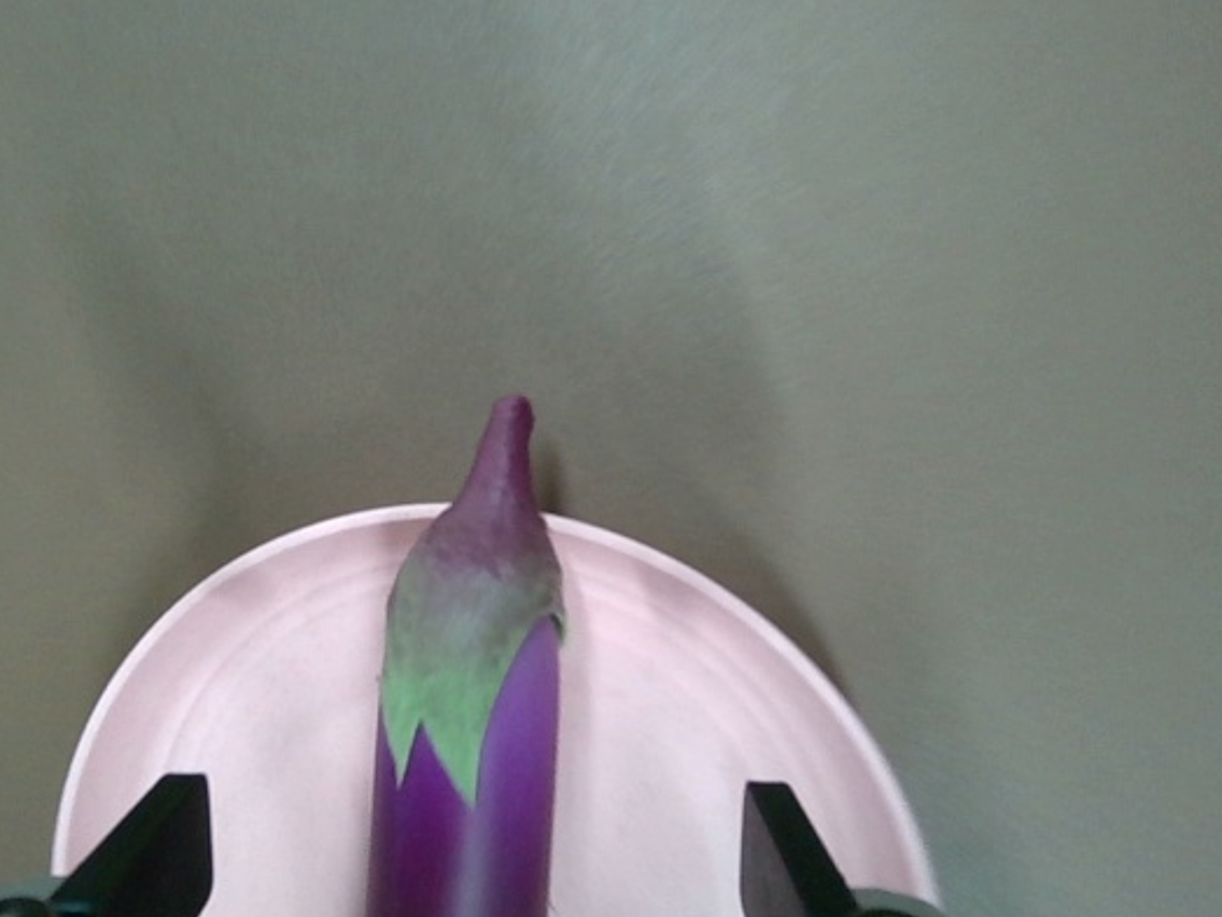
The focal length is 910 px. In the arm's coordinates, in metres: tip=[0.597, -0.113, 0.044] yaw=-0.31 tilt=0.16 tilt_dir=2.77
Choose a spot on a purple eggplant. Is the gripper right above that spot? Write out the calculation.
Purple eggplant: at (467, 726)
Going straight down, the gripper lands at: (477, 832)
Gap right in the picture ≈ -0.001 m
Gap up in the picture ≈ 0.022 m
Picture right, in the arm's axes = (cos(yaw), sin(yaw)) = (cos(-0.31), sin(-0.31)) = (0.952, -0.305)
Picture up, in the arm's axes = (-sin(yaw), cos(yaw)) = (0.305, 0.952)
Move = gap right × picture right + gap up × picture up = -0.001 × (0.952, -0.305) + 0.022 × (0.305, 0.952) = (0.006, 0.021) m
Target = tip + move = (0.597, -0.113) + (0.006, 0.021) = (0.603, -0.092) m
Length of the move = √(0.006² + 0.021²) = 0.022 m
Lined up (within 0.02 m)? 0.022 ≥ 0.02, so no
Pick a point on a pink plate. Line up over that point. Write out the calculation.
Pink plate: at (250, 689)
Going straight down, the gripper lands at: (477, 832)
Gap right in the picture ≈ -0.065 m
Gap up in the picture ≈ 0.012 m
Picture right, in the arm's axes = (cos(yaw), sin(yaw)) = (cos(-0.31), sin(-0.31)) = (0.952, -0.305)
Picture up, in the arm's axes = (-sin(yaw), cos(yaw)) = (0.305, 0.952)
Move = gap right × picture right + gap up × picture up = -0.065 × (0.952, -0.305) + 0.012 × (0.305, 0.952) = (-0.058, 0.031) m
Target = tip + move = (0.597, -0.113) + (-0.058, 0.031) = (0.539, -0.082) m
Length of the move = √((-0.058)² + 0.031²) = 0.066 m
Lined up to begin with (within 0.02 m)? 0.066 ≥ 0.02, so no
